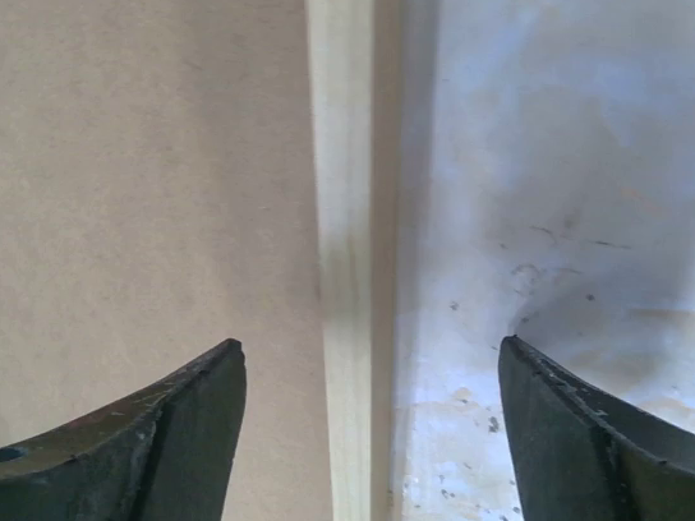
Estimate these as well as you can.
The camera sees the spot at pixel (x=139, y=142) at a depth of 168 millimetres.
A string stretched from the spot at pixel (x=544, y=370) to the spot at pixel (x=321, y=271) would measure 73 millimetres.
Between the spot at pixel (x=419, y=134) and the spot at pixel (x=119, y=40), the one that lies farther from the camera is the spot at pixel (x=119, y=40).
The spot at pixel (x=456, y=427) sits 171 millimetres from the camera.
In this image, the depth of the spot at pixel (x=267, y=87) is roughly 143 millimetres.
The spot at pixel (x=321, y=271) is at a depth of 164 millimetres.
